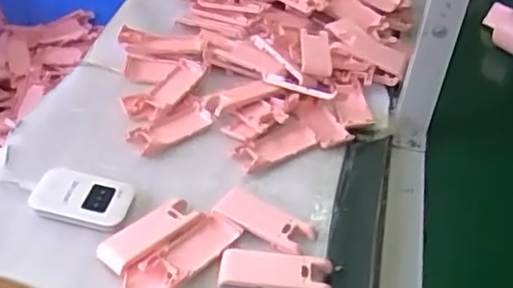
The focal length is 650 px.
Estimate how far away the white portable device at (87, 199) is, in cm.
65.0
